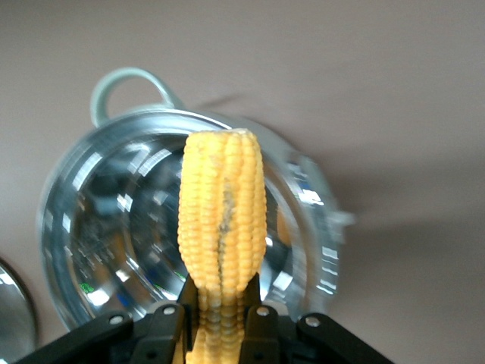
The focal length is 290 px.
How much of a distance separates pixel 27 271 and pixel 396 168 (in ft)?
1.730

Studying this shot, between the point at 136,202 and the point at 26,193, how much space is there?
0.824 feet

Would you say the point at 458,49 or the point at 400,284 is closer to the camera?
the point at 458,49

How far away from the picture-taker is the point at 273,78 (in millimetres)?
320

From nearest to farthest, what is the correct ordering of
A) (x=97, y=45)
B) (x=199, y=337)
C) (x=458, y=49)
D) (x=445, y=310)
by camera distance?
(x=199, y=337), (x=458, y=49), (x=445, y=310), (x=97, y=45)

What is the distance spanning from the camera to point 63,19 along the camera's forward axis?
0.373 metres

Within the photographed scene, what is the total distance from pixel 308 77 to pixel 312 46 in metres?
0.033

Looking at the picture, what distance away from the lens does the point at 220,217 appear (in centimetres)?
14.2

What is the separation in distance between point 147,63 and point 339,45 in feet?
0.727

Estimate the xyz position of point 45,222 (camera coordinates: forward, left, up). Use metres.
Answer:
(0.235, 0.161, -0.032)

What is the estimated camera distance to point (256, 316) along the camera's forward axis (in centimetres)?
11.3

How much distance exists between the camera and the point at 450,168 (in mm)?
291

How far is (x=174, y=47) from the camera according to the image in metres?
0.343

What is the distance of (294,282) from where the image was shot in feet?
0.698

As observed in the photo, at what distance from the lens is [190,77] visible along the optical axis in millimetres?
343

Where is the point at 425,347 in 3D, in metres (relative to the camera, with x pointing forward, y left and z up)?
(0.319, -0.198, -0.181)

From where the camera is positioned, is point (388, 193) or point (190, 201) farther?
point (388, 193)
